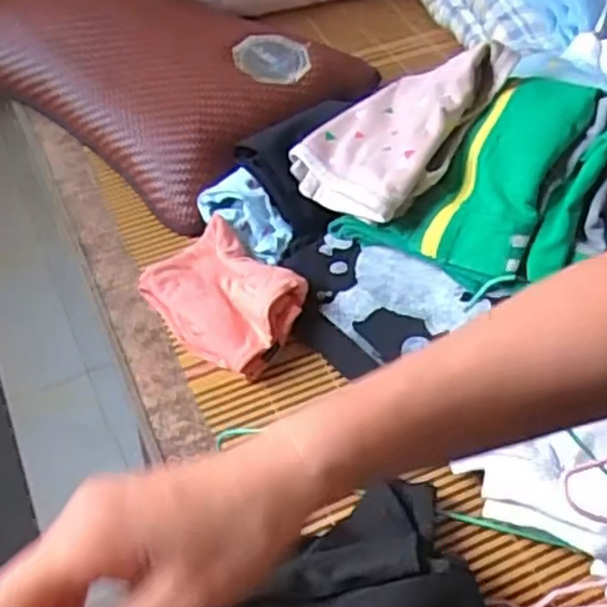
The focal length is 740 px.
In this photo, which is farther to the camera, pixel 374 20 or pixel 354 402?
pixel 374 20

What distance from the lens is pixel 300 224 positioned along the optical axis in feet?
2.334

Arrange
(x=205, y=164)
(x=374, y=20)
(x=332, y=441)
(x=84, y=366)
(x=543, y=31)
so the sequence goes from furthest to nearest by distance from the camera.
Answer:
(x=84, y=366) → (x=374, y=20) → (x=543, y=31) → (x=205, y=164) → (x=332, y=441)

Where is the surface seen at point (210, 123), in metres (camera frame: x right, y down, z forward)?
(-0.095, -0.183, 0.746)

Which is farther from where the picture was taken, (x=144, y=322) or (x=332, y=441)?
(x=144, y=322)

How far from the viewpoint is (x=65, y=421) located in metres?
1.234

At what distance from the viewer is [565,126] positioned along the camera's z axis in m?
0.586

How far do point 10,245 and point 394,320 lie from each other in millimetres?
962

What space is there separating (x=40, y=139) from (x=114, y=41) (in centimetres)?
14.7

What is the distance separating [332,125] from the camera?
718 mm

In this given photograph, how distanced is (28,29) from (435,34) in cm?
51.1

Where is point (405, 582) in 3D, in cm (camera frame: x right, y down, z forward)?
(6.5, 18.0, 48.8)

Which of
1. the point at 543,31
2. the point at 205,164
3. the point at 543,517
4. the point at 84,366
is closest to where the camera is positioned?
the point at 543,517

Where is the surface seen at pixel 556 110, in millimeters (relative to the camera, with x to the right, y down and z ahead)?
(194, -149, 592)

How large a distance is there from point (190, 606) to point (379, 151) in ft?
1.553

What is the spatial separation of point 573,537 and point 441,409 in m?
0.279

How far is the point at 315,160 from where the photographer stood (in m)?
0.691

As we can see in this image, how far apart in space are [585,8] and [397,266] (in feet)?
1.207

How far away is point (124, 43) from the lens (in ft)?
2.671

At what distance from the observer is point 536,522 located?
1.760ft

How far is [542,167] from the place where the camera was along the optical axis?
582 mm

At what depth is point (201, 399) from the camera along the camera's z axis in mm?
623

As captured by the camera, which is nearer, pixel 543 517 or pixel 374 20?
pixel 543 517
